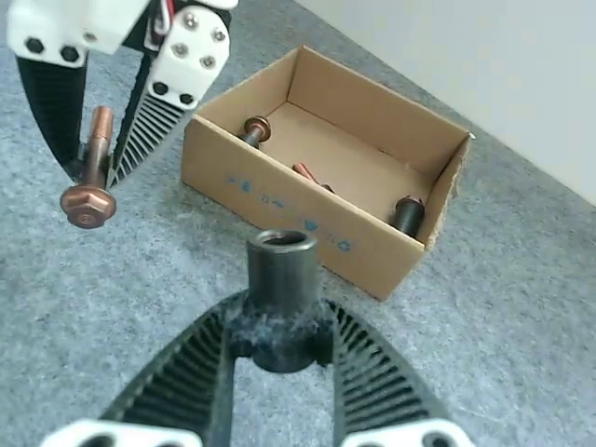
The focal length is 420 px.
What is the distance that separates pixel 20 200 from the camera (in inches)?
9.06

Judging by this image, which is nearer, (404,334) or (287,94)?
(404,334)

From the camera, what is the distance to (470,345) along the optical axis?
253 mm

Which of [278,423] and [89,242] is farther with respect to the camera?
[89,242]

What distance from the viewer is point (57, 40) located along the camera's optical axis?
0.139m

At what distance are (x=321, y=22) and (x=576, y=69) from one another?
294mm

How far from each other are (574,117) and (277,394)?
0.379m

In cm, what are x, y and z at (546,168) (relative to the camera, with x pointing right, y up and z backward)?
(24.3, 5.7, -43.2)

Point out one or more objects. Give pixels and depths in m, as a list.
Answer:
- sleeve (280, 278): 0.103 m
- bolt (91, 178): 0.181 m
- box (279, 200): 0.237 m

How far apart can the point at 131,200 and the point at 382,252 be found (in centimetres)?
15.1

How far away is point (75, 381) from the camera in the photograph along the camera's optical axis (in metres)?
0.179

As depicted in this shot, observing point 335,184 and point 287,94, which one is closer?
point 335,184

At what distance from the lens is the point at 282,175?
22.5 cm

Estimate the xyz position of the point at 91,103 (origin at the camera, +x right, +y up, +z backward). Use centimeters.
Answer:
(-15.5, 8.6, -30.1)

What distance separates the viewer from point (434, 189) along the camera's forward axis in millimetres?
332

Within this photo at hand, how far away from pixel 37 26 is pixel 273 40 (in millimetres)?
352

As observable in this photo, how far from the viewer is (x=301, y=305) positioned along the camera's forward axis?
106 millimetres

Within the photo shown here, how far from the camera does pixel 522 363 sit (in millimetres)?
255
